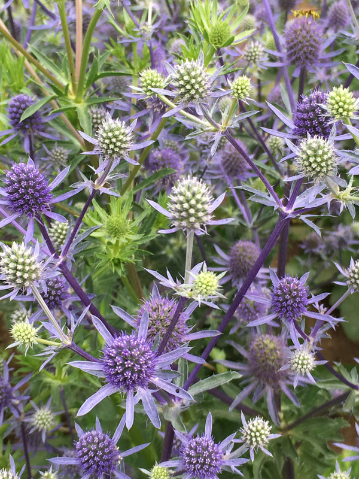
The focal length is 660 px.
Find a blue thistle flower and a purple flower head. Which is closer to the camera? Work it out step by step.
Blue thistle flower: pixel (312, 116), depth ~ 25.7 cm
Purple flower head: pixel (131, 372), depth ~ 22.8 cm
Compare the depths: 22.8 < 25.7
Closer to the camera: purple flower head
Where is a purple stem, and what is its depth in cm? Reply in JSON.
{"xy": [240, 293], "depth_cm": 25.2}
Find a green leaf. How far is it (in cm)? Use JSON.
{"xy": [213, 382], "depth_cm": 25.3}
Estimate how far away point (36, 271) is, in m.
0.24
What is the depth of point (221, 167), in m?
0.37
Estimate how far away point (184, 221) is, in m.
0.23
